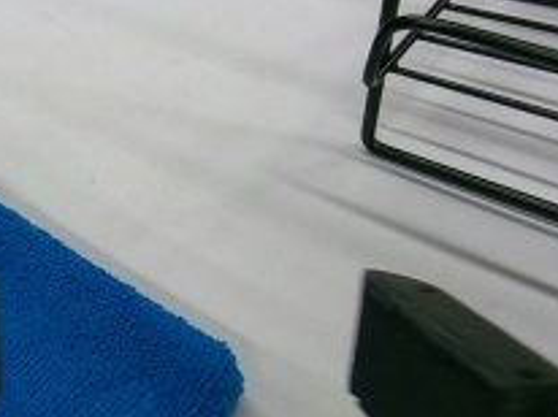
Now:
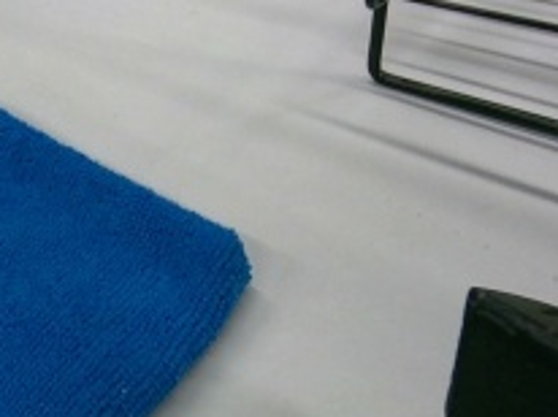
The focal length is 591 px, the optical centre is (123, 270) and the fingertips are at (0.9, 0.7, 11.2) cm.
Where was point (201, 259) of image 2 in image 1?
[190, 377]
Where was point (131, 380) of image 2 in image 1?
out of view
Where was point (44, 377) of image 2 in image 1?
out of view
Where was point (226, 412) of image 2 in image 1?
out of view
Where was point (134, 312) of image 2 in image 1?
out of view
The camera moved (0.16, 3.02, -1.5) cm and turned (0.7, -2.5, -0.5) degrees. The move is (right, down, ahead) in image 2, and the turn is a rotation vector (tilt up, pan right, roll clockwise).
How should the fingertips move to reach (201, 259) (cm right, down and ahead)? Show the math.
Match in image 1: (190, 377)
Lens distortion: small
Corrected for the turn = (190, 377) rotated by (-0.7, 2.5, 0.5) degrees = (215, 386)
Shift in y = 386 − 259 = 127 px
Pixels from centre = 386 − 270 = 116 px
Depth = (focal length × move down − pixels from centre × move ahead) ÷ shift = (591 × 3.02 − 116 × (-1.5)) ÷ 127 = (1784.82 − (-174)) ÷ 127 = 1958.82 ÷ 127 = 15.4 cm
Right of the camera = (x − centre x) × depth ÷ focal length = (201 − 123) × 15.4 ÷ 591 = 2.0 cm
Down from the camera = (y − centre y) × depth ÷ focal length = (259 − 270) × 15.4 ÷ 591 = -0.3 cm
Offset = (right, down, depth) − fingertips = (2.0, -0.3, 15.4) − (0.9, 0.7, 11.2) = (1.1, -1.0, 4.2) cm
Between the fingers? no
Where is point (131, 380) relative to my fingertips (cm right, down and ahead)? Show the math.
Match in image 1: out of view, so can't triangulate
Estimated depth ≈ 14.5 cm
Right of the camera = (x − centre x) × depth ÷ focal length = (131 − 123) × 14.5 ÷ 591 = 0.2 cm
Down from the camera = (y − centre y) × depth ÷ focal length = (380 − 270) × 14.5 ÷ 591 = 2.7 cm
Offset = (right, down, depth) − fingertips = (0.2, 2.7, 14.5) − (0.9, 0.7, 11.2) = (-0.7, 2.0, 3.3) cm
Between the fingers? no
